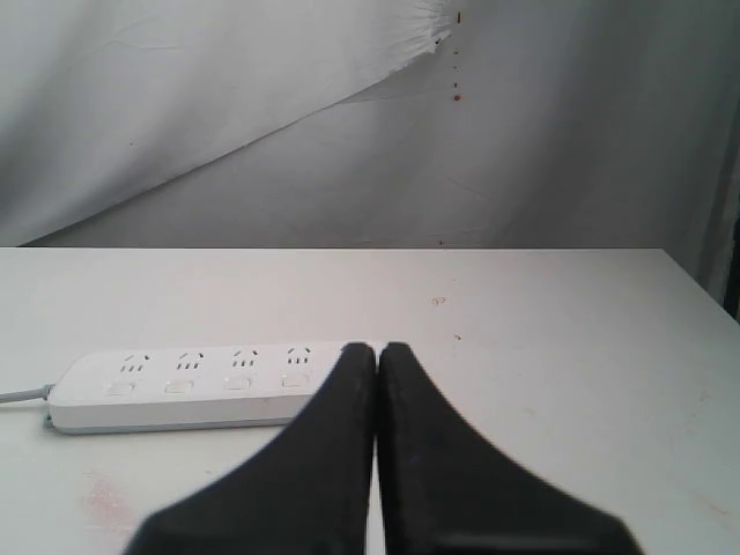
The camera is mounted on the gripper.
The camera sees the surface at (298, 380) at a depth of 40.8 centimetres.
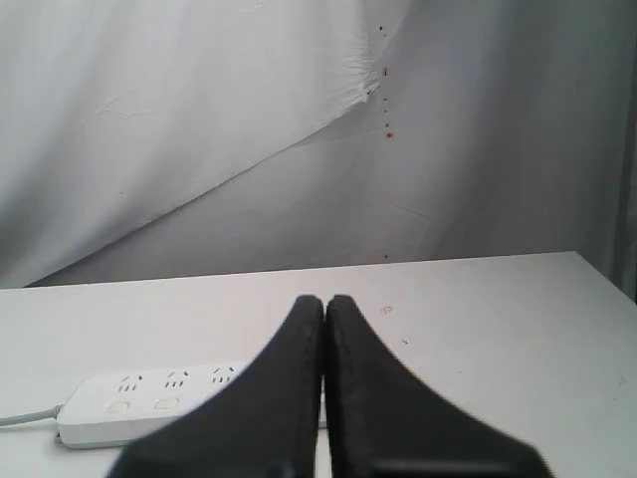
The camera sees the surface at (204, 212) at a depth of 90.5 centimetres.
